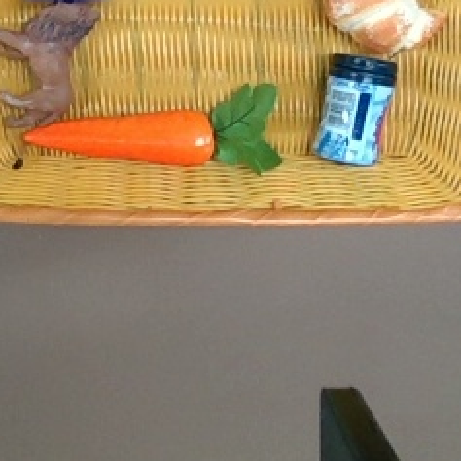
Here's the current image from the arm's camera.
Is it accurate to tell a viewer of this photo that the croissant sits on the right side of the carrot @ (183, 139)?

yes

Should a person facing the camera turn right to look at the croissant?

no

